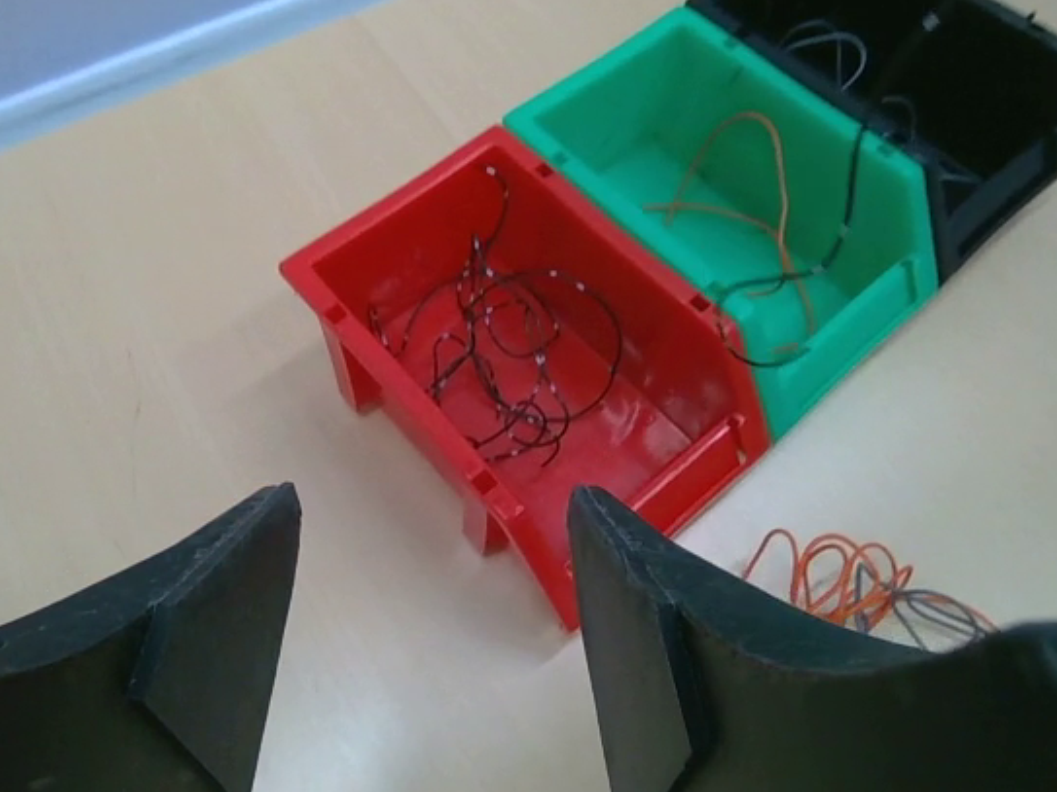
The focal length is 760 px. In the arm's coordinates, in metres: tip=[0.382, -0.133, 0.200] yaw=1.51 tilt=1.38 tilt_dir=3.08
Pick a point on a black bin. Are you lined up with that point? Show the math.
Black bin: at (982, 104)
Where the gripper would land, going straight down: (457, 667)
Offset right in the picture ≈ 0.278 m
Offset up in the picture ≈ 0.271 m
Picture right, in the arm's axes = (cos(yaw), sin(yaw)) = (cos(1.51), sin(1.51)) = (0.061, 0.998)
Picture up, in the arm's axes = (-sin(yaw), cos(yaw)) = (-0.998, 0.061)
Move = offset right × picture right + offset up × picture up = 0.278 × (0.061, 0.998) + 0.271 × (-0.998, 0.061) = (-0.254, 0.294) m
New position = tip + move = (0.382, -0.133) + (-0.254, 0.294) = (0.128, 0.161) m
Distance to move = √((-0.254)² + 0.294²) = 0.389 m
Lined up (within 0.02 m)? 0.389 ≥ 0.02, so no
